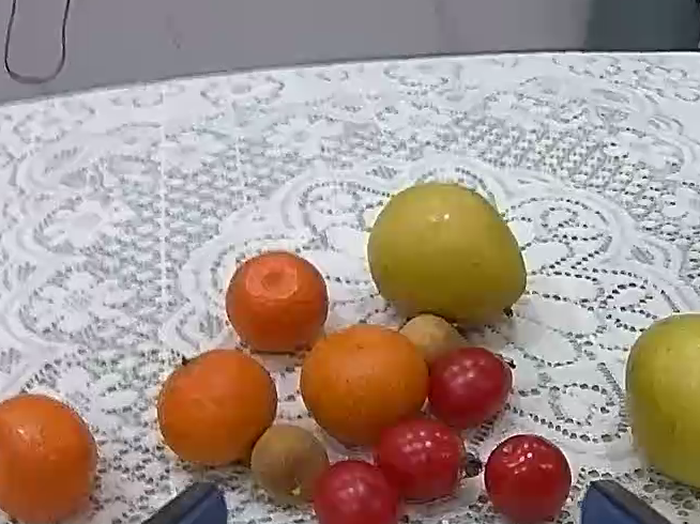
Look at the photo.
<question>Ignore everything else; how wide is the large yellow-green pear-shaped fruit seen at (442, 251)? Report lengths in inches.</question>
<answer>2.6</answer>
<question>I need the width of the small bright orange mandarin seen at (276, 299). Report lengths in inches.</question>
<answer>1.7</answer>
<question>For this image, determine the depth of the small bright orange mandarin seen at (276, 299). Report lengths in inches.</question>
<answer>12.9</answer>
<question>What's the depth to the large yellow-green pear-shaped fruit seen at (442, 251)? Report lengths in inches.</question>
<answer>12.9</answer>
